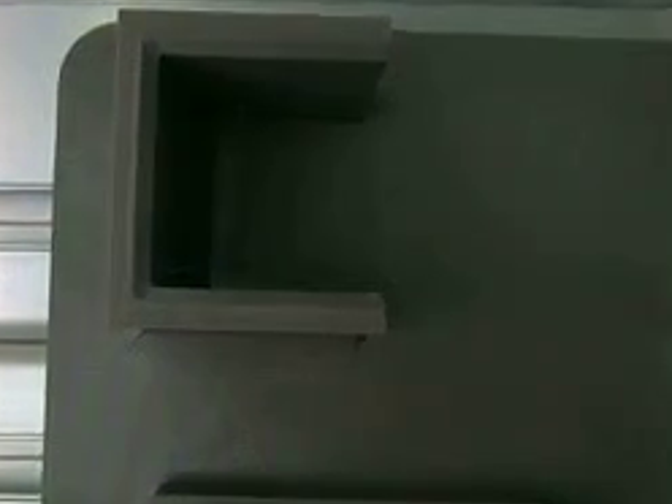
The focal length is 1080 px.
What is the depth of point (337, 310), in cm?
12.8
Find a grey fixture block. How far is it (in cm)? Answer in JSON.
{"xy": [218, 93], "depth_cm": 14.9}
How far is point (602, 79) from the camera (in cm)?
16.8
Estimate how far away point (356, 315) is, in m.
0.128
